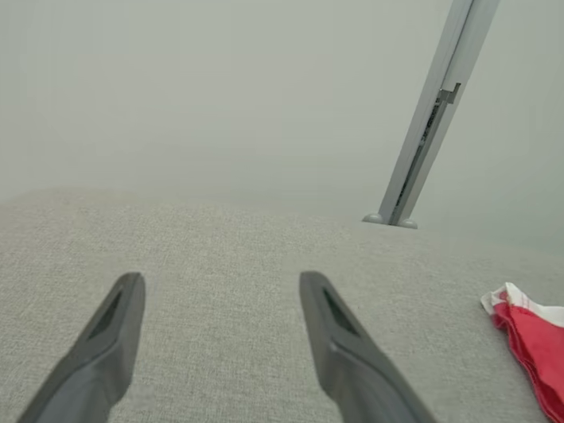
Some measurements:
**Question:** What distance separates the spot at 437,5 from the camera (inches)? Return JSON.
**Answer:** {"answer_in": 25.5}

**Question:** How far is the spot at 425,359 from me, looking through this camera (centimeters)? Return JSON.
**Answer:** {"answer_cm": 26.2}

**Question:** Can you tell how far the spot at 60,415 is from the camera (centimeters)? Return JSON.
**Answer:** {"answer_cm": 5.8}

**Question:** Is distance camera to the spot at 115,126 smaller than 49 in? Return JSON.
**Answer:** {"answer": true}

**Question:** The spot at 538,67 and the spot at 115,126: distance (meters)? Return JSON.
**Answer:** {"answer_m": 0.729}

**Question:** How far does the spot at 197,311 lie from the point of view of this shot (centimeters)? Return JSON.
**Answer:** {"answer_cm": 26.4}

